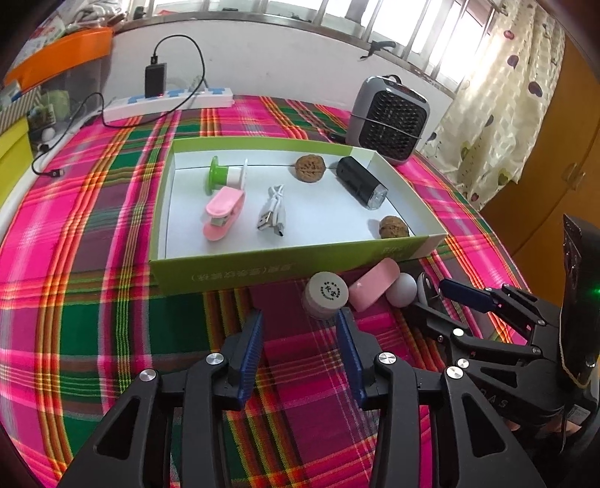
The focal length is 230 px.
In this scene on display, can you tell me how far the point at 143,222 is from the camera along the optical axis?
0.153m

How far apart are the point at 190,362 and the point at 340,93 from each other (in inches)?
26.00

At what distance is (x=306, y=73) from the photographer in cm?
44.7

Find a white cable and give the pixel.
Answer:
[271,211]

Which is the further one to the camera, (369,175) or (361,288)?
(369,175)

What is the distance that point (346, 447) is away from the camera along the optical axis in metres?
0.095

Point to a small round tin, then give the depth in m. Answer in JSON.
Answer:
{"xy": [325, 295], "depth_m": 0.136}

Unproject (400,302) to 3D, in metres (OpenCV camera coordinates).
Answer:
(0.072, 0.034, 0.153)

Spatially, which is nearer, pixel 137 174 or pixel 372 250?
pixel 372 250

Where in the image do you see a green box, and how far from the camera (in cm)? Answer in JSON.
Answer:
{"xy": [262, 268], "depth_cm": 13.4}

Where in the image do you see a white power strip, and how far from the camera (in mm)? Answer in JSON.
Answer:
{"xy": [168, 103], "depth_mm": 288}

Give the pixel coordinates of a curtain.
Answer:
[498,112]

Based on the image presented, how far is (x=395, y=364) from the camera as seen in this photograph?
7.4 cm

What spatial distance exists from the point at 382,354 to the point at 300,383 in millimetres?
59

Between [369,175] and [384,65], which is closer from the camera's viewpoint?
[369,175]

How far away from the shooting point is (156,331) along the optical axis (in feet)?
0.363

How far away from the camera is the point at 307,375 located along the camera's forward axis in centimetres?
12.0

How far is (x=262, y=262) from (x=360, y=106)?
10.78 inches

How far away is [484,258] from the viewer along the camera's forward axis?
0.844ft

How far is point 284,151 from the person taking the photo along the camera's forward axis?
22.7 centimetres

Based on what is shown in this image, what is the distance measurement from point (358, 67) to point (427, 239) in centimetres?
55.5

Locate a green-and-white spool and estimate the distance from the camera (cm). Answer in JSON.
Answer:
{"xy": [224, 176], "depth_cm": 17.1}

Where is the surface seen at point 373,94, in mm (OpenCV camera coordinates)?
(100, -219, 247)
